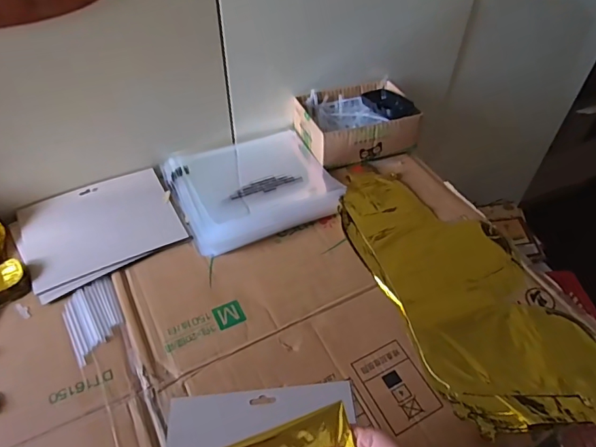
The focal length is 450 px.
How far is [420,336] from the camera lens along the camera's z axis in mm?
538

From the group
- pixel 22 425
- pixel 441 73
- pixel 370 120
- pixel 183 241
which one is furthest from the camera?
pixel 441 73

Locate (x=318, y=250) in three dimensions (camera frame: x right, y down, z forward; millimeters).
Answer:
(31, 39, 632)

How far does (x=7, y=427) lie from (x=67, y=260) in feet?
0.69

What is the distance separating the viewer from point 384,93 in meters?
0.81

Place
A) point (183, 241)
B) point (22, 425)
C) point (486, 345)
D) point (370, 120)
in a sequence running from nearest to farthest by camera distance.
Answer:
point (22, 425)
point (486, 345)
point (183, 241)
point (370, 120)

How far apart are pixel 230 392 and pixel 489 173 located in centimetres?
109.6

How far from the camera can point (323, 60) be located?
81.8 cm

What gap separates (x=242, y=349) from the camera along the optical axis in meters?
0.53

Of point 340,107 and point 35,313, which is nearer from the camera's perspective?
point 35,313

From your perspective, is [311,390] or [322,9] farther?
[322,9]

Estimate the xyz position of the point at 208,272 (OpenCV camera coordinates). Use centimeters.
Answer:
(-11.8, 6.6, 60.5)

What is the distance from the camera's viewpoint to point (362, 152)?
0.74m

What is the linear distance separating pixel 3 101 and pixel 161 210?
23.3cm

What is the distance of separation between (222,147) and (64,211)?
264 mm

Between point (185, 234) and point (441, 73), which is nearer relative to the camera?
point (185, 234)

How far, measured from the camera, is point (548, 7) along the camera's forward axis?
43.43 inches

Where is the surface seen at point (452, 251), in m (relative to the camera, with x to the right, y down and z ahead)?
(0.226, 0.041, 0.641)

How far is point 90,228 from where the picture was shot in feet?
2.13

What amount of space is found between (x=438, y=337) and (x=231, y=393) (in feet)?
0.83

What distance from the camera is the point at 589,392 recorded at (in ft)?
1.67

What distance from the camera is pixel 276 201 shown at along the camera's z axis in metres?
0.69

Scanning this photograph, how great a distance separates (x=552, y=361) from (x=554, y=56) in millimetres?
946
